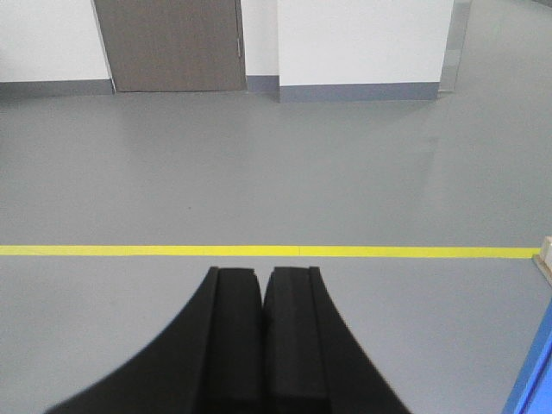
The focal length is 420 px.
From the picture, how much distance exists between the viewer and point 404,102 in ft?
8.477

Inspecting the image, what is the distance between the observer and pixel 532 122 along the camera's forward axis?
2.236m

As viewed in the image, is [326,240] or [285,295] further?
[326,240]

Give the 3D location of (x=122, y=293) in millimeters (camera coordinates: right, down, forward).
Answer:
(-451, 335, 1349)

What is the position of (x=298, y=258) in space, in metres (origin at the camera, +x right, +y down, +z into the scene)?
(0.113, 0.240, 1.441)

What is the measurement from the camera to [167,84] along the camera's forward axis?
116.32 inches

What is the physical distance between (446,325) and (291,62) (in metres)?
1.821

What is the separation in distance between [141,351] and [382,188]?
5.778ft

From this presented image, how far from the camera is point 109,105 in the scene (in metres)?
2.809

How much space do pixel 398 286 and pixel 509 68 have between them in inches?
86.33

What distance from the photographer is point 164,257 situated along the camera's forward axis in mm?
1484

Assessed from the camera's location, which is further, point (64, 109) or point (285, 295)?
point (64, 109)

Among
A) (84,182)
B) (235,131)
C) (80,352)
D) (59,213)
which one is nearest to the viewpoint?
(80,352)

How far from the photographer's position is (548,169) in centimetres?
184.0

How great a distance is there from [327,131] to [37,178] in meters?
1.452

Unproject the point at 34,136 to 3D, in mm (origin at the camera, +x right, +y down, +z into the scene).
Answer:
(-1311, -288, 2435)

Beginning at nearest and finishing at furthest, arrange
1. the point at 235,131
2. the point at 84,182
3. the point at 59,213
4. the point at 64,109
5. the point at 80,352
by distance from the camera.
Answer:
the point at 80,352 → the point at 59,213 → the point at 84,182 → the point at 235,131 → the point at 64,109

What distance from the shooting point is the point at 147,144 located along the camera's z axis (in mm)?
2275

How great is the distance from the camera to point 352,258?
1.432 m

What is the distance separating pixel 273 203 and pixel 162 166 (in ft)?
2.121

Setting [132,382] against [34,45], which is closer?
[132,382]

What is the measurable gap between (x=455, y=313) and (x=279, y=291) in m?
1.265

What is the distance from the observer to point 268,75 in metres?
2.836
